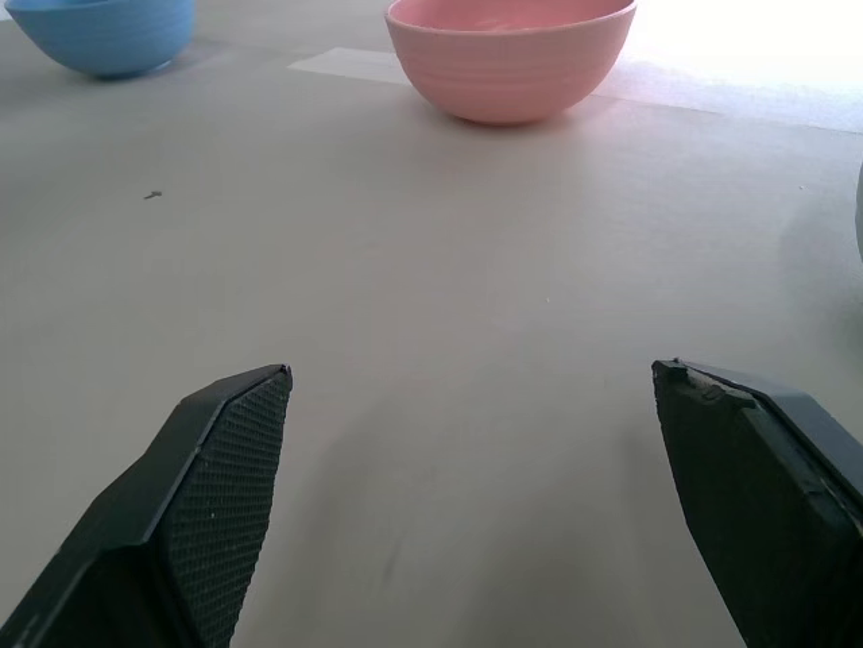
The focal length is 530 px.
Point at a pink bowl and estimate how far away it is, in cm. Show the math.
Position in the image: (480, 70)
Opposite edges: (401, 62), (614, 62)
Size in the image = 614 − 401 = 213 px
Physical size ≈ 10.5 cm
Depth = focal length × physical size ÷ size in the image = 530 × 10.5 ÷ 213 = 26.1 cm
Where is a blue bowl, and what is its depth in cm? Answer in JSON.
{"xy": [154, 27], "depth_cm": 37.4}
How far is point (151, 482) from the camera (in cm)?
6.3
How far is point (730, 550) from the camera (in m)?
0.075
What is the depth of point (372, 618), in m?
0.099
